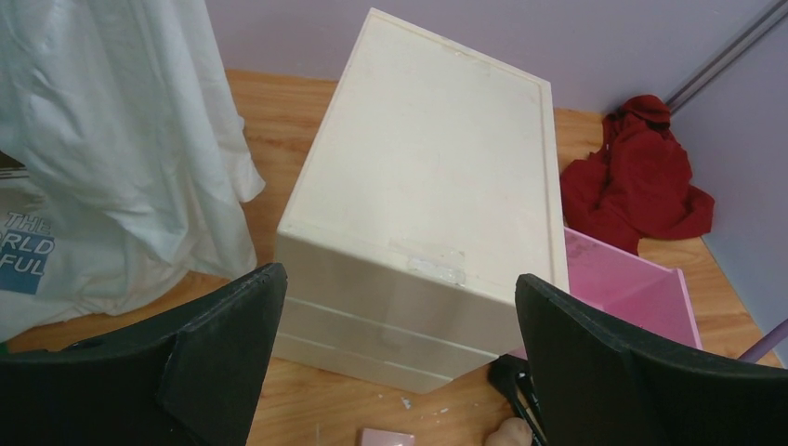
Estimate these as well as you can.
1. Along the tool's pointing axis, how far past the tip is the white bag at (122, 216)?
A. 15 cm B. 29 cm C. 8 cm D. 57 cm
C
2. Sideways, where's the white bag compared to the fingertips?
A. left 17 cm B. right 17 cm
A
